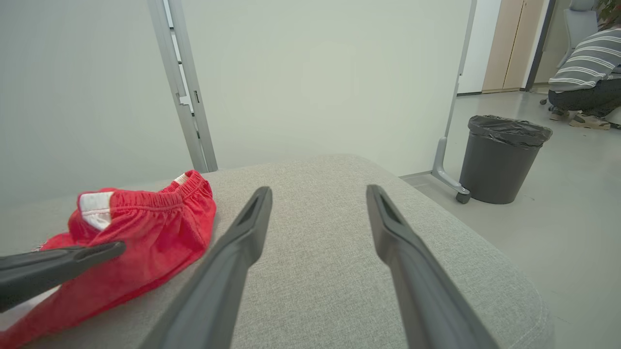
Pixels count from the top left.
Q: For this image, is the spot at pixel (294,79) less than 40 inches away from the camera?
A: Yes
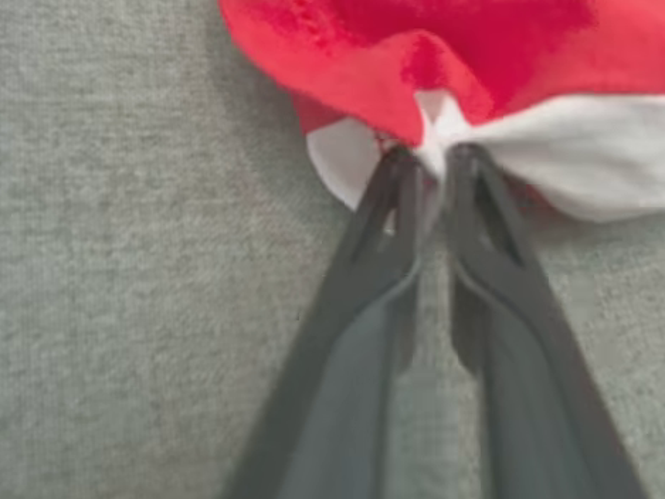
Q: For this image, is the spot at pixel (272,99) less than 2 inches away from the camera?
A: No
